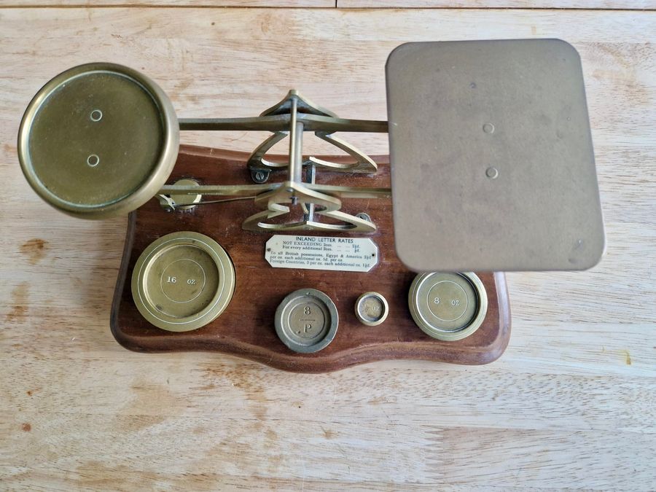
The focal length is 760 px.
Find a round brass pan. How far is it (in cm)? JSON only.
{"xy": [98, 140], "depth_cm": 38.5}
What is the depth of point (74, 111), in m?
0.389
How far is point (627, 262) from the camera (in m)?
0.520
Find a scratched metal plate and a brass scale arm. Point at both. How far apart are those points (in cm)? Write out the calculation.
Scratched metal plate: at (492, 157), depth ~ 39.2 cm
Brass scale arm: at (293, 186), depth ~ 40.1 cm
Difference in the image plane ~ 10.3 cm
Depth difference = 40.1 - 39.2 = 0.9 cm
Straight-line distance = sqrt(difference in the image plane**2 + depth difference**2) = sqrt(10.3**2 + 0.9**2) = 10.3 cm
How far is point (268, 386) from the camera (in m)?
0.498
